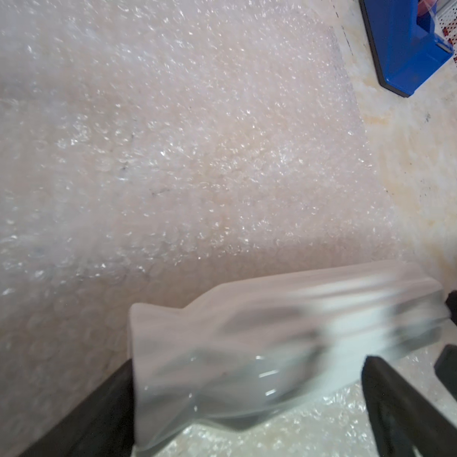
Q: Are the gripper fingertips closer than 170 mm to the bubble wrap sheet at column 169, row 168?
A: Yep
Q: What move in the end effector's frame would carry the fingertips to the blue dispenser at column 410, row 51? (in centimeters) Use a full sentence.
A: It's 18.7 cm to the right, 12.4 cm up and 29.5 cm forward.
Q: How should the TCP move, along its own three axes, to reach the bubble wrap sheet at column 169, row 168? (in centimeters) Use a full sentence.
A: It's 5.2 cm to the left, 4.5 cm up and 9.7 cm forward in the gripper's frame.
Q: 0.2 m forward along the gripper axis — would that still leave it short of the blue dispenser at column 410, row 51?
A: Yep
